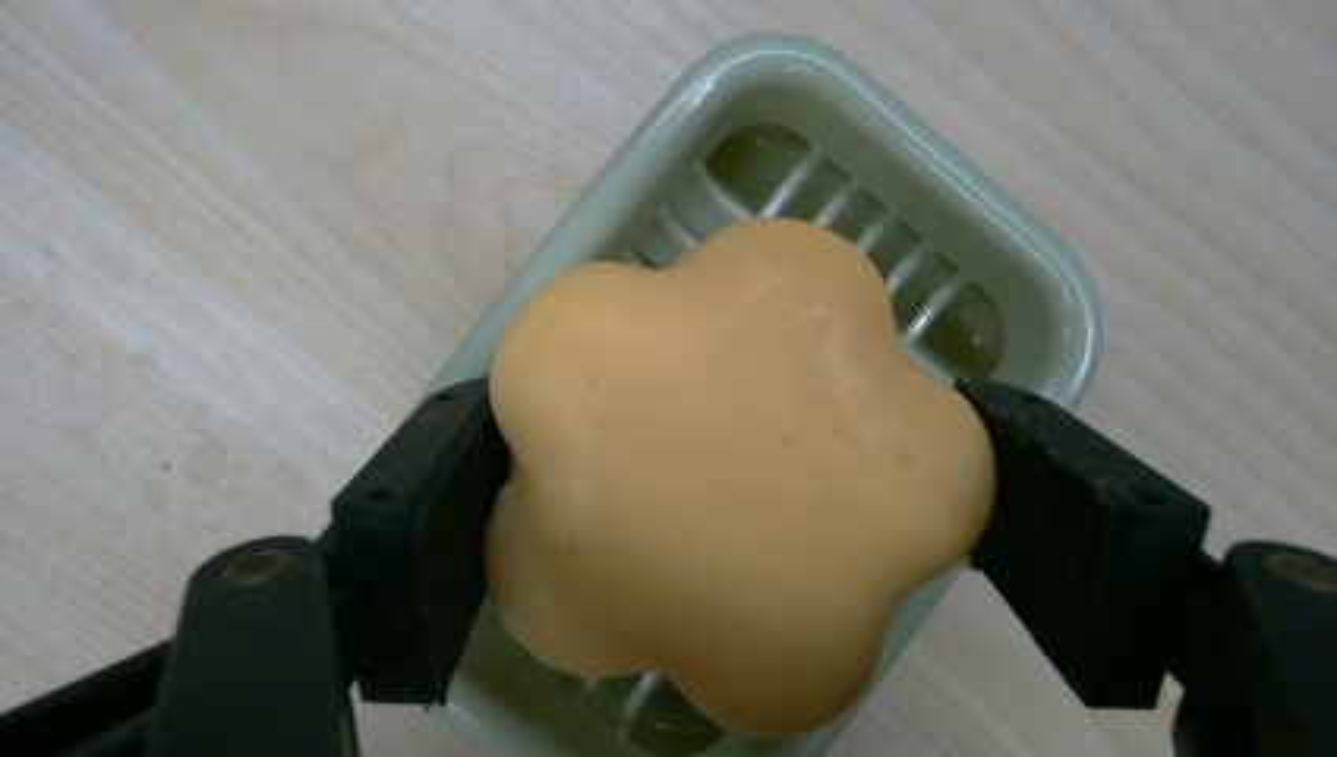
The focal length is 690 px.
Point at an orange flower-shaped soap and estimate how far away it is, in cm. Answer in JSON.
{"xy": [748, 490], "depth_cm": 7.4}
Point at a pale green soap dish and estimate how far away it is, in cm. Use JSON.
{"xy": [777, 134], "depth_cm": 12.2}
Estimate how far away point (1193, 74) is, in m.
0.150
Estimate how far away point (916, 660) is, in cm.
14.3
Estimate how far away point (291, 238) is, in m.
0.132
